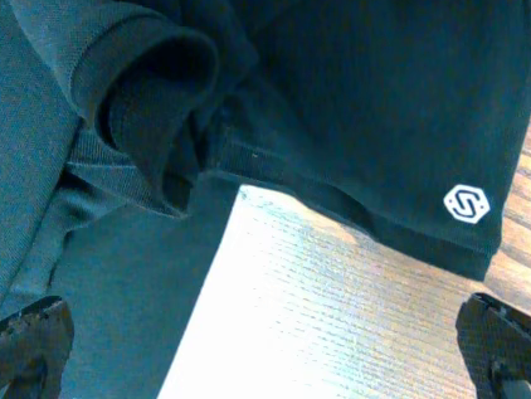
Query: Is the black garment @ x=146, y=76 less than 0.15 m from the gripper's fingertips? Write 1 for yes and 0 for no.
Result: 1
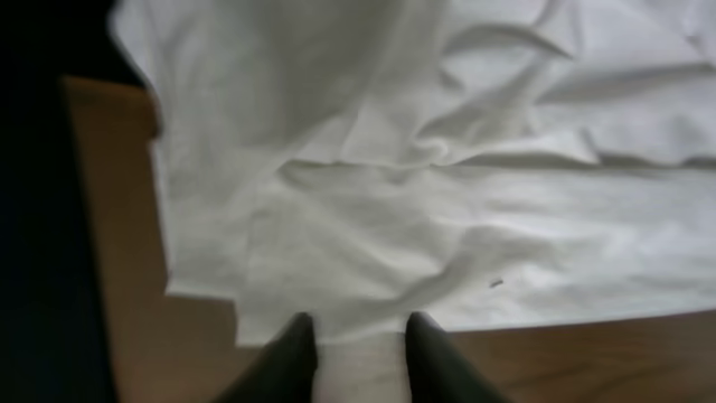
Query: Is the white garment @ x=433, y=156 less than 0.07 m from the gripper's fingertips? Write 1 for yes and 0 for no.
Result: 0
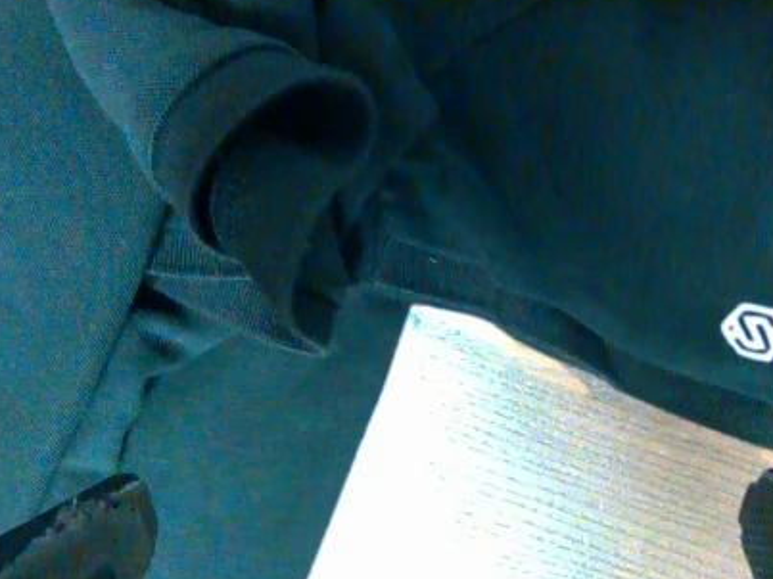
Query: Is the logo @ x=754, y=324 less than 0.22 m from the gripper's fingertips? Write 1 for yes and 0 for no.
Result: 1
